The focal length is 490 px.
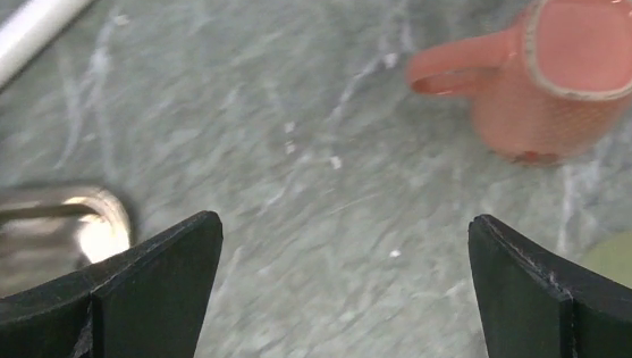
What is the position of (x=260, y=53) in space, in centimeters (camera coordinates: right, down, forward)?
(-3.7, -8.4, 33.3)

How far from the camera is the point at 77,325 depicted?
0.266 ft

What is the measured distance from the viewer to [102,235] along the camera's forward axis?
1.135 ft

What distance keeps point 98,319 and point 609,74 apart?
0.646ft

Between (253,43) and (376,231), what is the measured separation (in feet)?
0.492

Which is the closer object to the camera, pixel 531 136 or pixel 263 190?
pixel 531 136

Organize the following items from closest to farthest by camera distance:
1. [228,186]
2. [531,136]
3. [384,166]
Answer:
1. [531,136]
2. [384,166]
3. [228,186]

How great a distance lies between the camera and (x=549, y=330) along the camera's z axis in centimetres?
8.2

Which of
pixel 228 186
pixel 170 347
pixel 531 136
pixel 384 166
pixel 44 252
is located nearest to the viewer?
pixel 170 347

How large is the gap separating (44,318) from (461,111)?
26.6cm

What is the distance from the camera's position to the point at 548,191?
0.283 m

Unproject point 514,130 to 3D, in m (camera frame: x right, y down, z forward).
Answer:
(0.100, -0.025, 0.239)

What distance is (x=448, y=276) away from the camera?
0.962 ft

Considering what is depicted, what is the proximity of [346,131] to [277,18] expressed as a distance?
0.092 meters

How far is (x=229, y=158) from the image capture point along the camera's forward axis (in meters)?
0.332

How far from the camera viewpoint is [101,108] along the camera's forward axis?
356 millimetres

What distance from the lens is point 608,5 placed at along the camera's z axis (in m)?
0.189

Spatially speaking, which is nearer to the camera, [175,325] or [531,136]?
[175,325]

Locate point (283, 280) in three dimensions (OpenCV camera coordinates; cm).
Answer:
(-2.0, 6.3, 31.7)

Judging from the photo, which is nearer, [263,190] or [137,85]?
[263,190]

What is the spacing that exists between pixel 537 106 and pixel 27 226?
33.9 centimetres

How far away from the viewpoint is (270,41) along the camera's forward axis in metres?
0.332

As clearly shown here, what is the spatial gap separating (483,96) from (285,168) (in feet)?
0.443
